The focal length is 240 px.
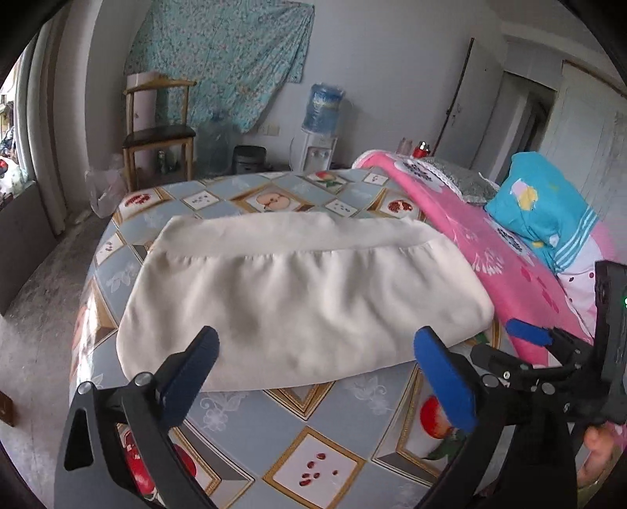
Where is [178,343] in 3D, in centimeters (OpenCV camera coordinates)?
(-12.6, 7.5, 18.8)

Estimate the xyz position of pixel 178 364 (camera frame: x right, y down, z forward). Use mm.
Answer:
(-52, 39, 76)

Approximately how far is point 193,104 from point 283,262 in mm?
1736

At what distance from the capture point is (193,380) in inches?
3.13

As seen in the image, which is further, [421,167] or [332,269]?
[421,167]

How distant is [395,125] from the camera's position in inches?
74.19

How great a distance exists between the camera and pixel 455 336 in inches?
10.29

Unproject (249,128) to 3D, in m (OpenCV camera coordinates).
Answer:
(-0.479, -1.008, 1.550)

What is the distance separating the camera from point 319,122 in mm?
1550

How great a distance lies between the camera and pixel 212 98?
1.320 metres

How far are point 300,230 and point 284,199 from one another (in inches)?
6.74

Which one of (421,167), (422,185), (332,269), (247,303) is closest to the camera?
(247,303)

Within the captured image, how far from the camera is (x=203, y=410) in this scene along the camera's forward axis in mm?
170

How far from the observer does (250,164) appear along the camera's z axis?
1.455 m

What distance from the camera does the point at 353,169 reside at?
26.82 inches

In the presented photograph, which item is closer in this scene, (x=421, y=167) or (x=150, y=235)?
(x=150, y=235)

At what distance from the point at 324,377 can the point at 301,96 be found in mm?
1918

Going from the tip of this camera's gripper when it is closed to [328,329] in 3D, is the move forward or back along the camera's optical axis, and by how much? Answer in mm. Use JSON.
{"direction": "forward", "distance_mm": 110}

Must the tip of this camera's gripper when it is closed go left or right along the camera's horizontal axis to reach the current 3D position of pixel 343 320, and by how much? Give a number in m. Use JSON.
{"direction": "right", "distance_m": 0.032}

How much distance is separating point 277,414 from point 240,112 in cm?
185.5

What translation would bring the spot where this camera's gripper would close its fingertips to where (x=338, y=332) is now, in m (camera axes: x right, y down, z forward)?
(0.025, 0.036, 0.108)

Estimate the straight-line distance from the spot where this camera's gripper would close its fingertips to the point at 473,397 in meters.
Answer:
0.091

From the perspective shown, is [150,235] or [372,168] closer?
[150,235]

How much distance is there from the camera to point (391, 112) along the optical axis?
178.5 cm

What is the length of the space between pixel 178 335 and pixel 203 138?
1.631 metres

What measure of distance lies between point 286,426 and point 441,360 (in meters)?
0.163

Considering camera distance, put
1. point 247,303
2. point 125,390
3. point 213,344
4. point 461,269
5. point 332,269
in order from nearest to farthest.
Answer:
point 125,390 → point 213,344 → point 247,303 → point 332,269 → point 461,269
